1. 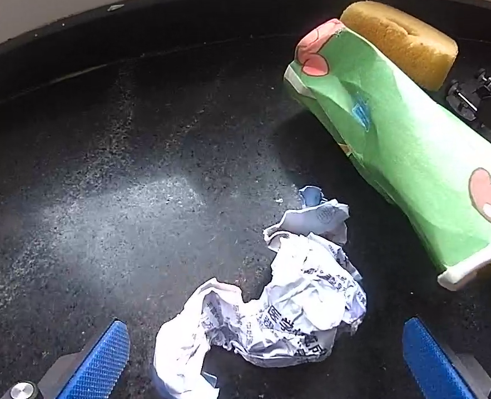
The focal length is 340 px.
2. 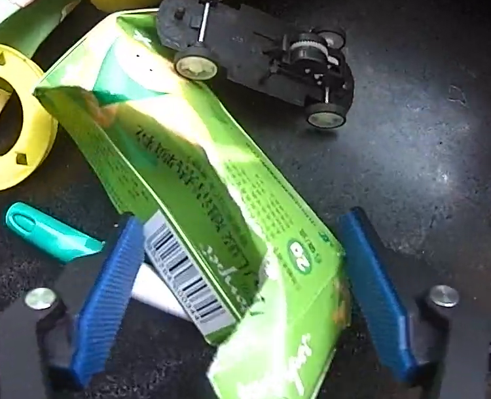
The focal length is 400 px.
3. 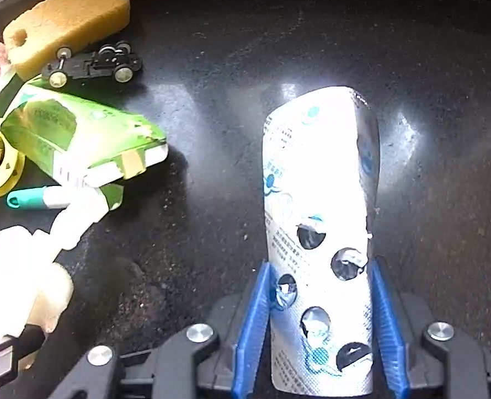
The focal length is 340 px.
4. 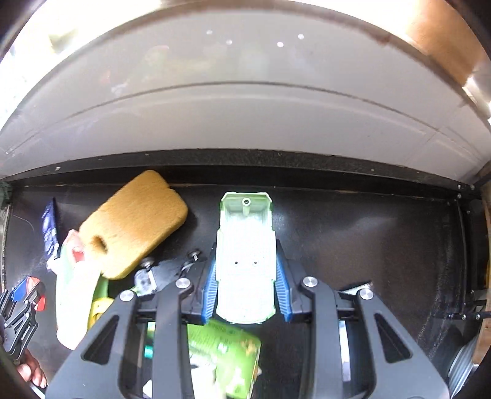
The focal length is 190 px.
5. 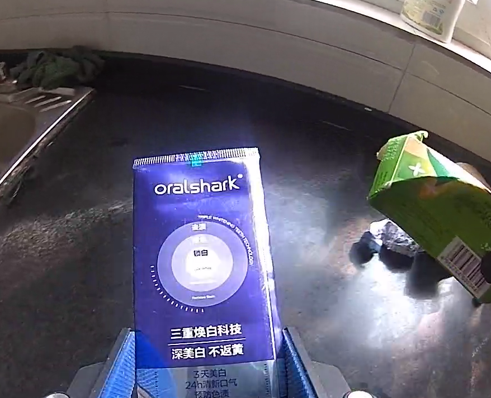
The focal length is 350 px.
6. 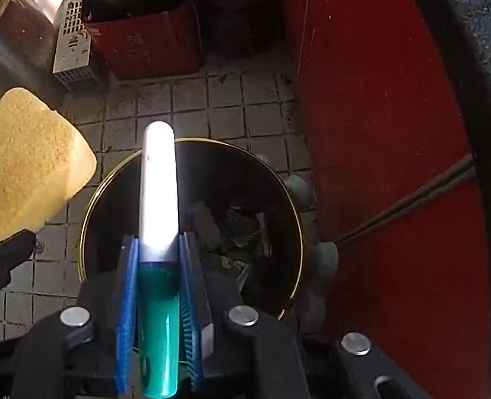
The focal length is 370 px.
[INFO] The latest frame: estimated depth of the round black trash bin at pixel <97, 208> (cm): 39.0
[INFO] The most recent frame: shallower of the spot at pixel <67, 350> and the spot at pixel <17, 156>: spot at pixel <67, 350>
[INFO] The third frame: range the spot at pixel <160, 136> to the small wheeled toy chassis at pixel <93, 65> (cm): 9.4
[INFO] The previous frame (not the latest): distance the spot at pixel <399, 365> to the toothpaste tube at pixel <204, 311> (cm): 25.2
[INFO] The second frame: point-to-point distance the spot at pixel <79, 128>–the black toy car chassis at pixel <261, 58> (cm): 6.4
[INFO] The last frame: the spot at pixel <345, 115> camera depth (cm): 48.0
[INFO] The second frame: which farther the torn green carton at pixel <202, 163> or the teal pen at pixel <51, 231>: teal pen
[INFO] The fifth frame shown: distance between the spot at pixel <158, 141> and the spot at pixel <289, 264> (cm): 22.6
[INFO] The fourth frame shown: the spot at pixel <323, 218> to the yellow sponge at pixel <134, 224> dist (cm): 18.6
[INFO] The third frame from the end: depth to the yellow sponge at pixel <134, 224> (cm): 14.5
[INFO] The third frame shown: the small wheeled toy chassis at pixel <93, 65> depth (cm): 20.5
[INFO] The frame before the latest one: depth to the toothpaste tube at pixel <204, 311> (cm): 11.0
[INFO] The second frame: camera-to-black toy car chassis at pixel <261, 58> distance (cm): 12.3
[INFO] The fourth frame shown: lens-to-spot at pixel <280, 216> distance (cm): 18.9
